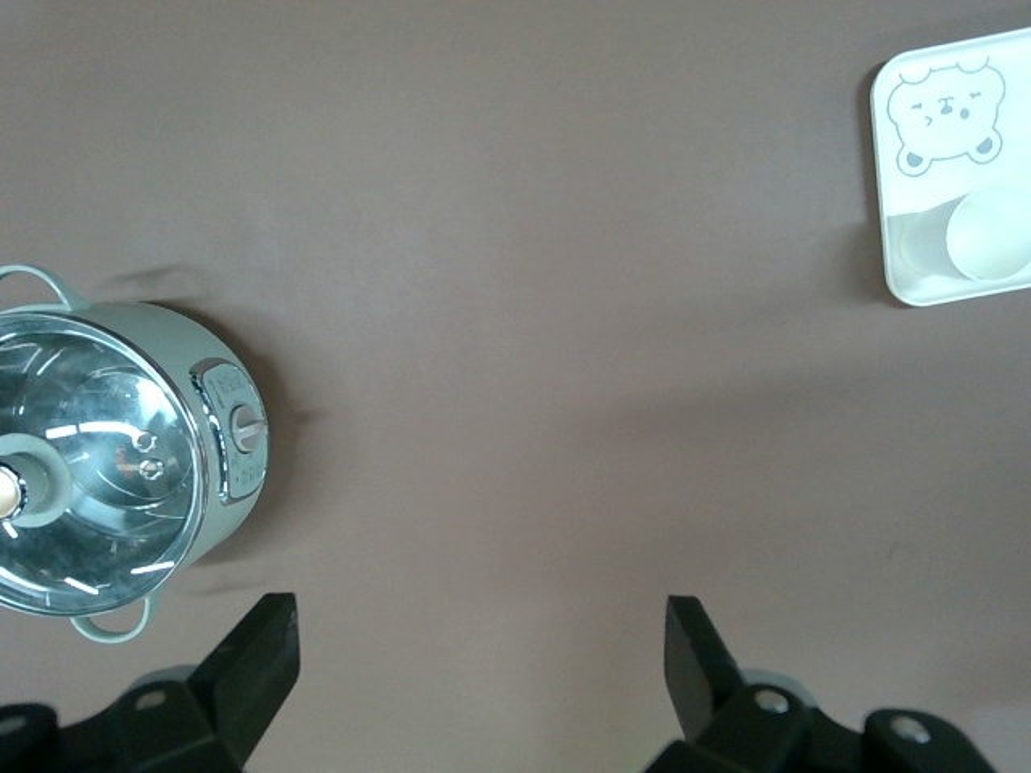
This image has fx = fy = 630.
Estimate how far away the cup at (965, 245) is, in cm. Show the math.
True size: about 6.5 cm
Edge pixels: (965, 195), (965, 279)
Apparent size = 279 - 195 = 84 px
Distance from the camera = focal length * true size / apparent size = 630 * 6.5 / 84 = 48.8 cm
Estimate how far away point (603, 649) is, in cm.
63.8
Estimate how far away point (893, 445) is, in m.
0.60
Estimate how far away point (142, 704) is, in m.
0.10
